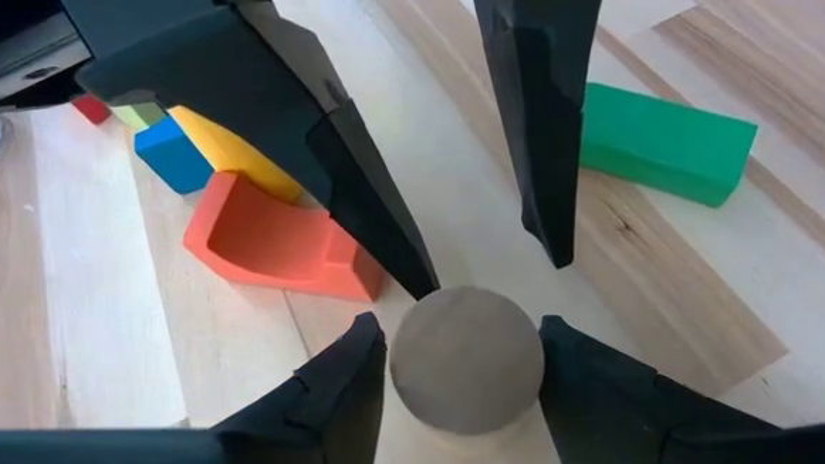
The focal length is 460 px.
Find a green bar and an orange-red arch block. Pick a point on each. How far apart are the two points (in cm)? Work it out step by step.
Green bar: pixel (662, 141), depth ≈ 15.8 cm
Orange-red arch block: pixel (276, 246), depth ≈ 16.0 cm
Difference across the image ≈ 13.9 cm
Depth difference = 16.0 - 15.8 = 0.2 cm
Distance = √(difference across the image² + depth difference²) = √(13.9² + 0.2²) = 13.9 cm
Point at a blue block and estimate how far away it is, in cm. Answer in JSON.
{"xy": [173, 153], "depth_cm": 17.6}
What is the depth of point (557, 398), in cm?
9.0
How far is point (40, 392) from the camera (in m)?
0.162
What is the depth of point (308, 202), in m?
0.184
